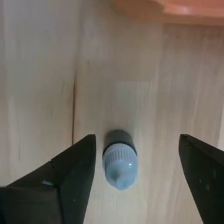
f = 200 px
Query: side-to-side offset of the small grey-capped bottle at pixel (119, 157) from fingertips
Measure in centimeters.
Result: left 1.2 cm
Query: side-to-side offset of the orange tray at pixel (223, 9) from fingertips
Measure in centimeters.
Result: right 2.4 cm
